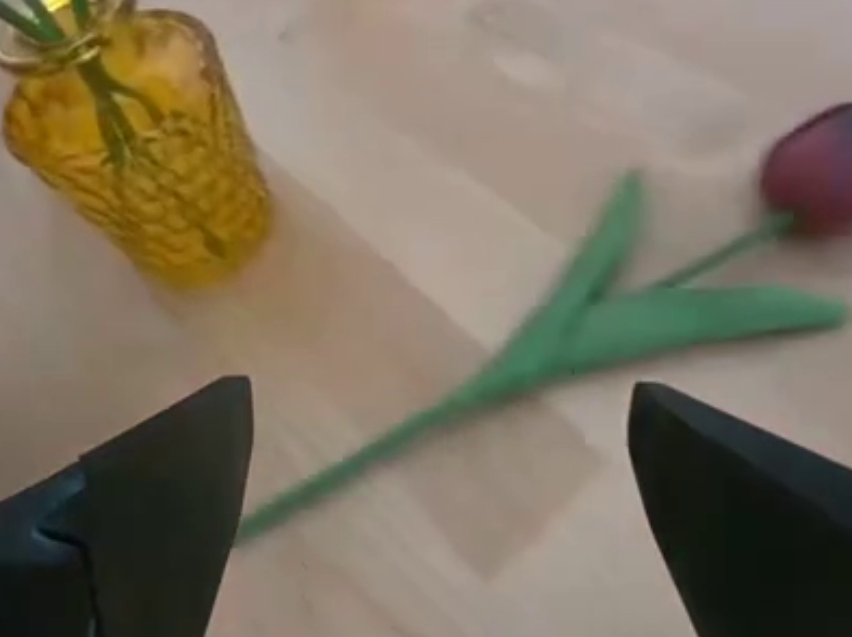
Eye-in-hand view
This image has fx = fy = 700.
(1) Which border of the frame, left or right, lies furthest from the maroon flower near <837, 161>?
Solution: left
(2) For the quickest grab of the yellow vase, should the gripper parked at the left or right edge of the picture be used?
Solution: left
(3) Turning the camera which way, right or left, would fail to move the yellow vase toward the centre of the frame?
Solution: right
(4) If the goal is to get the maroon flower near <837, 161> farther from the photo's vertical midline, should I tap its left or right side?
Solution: left
